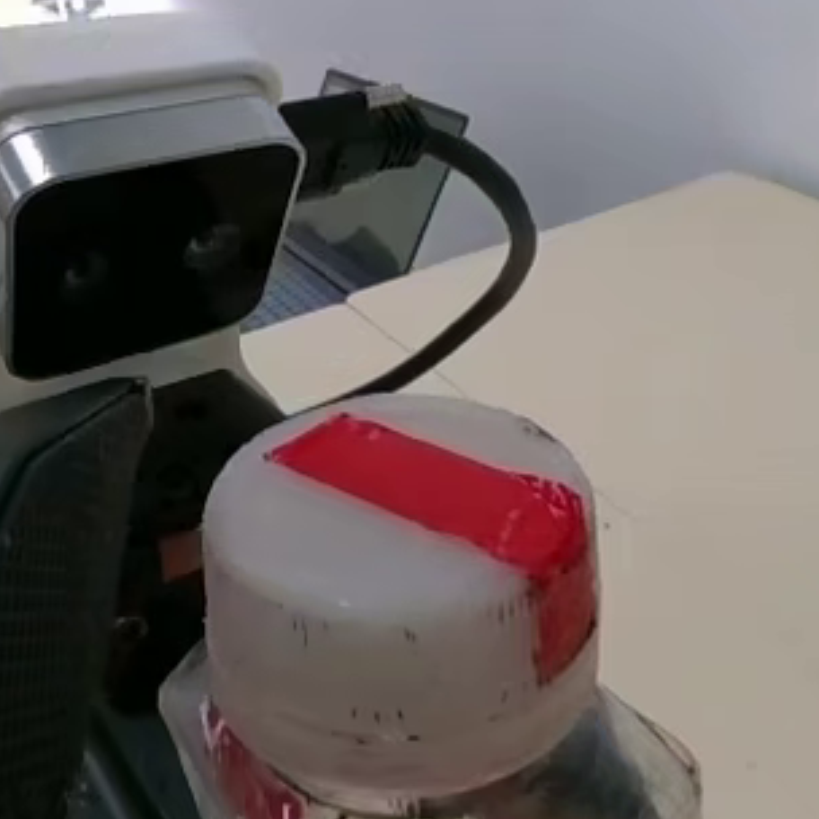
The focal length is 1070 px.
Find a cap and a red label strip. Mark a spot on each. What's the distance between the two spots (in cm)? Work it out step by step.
Cap: pixel (397, 540), depth: about 9.2 cm
Red label strip: pixel (523, 518), depth: about 9.3 cm
Offset in the image plane: about 1.1 cm
Depth offset = 9.3 - 9.2 = 0.1 cm
Distance = sqrt(offset in the image plane^2 + depth offset^2) = sqrt(1.1^2 + 0.1^2) = 1.1 cm
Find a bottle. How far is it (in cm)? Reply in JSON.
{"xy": [416, 766], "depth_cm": 9.0}
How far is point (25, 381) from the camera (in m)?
0.156
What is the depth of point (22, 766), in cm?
7.0
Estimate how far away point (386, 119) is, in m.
0.186
